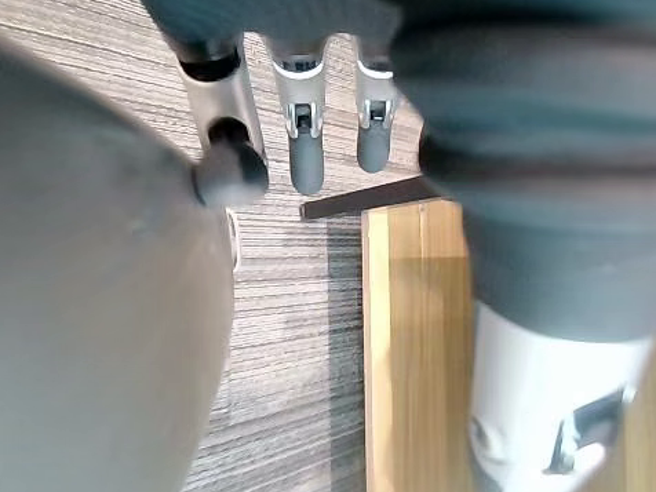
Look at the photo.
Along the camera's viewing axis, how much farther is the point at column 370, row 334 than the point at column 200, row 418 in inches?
Looks like 13.0 in.
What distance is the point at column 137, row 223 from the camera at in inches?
About 3.7 in from the camera.
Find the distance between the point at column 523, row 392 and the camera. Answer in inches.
Around 2.7 in.
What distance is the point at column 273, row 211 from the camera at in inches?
18.8 in.
